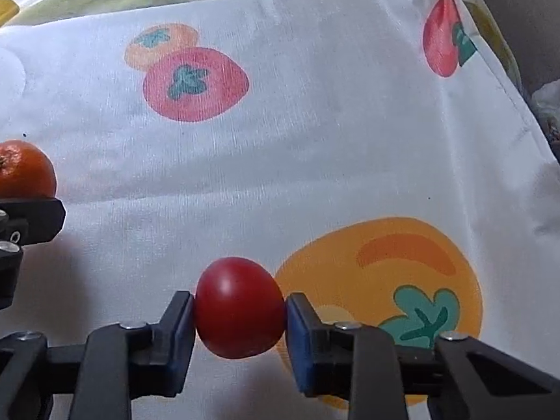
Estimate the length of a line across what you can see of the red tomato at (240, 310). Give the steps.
Real size ~ 2.9 cm
Opposite edges: (240, 257), (240, 357)
Size in the image = 357 - 257 = 100 px
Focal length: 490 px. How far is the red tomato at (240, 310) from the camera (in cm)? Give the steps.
Depth = focal length * real size / size in the image = 490 * 2.9 / 100 = 14.2 cm
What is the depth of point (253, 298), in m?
0.132
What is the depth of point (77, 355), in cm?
8.9
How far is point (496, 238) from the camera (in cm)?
17.5
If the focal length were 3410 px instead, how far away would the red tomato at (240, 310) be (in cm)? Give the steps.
Depth = focal length * real size / size in the image = 3410 * 2.9 / 100 = 98.9 cm
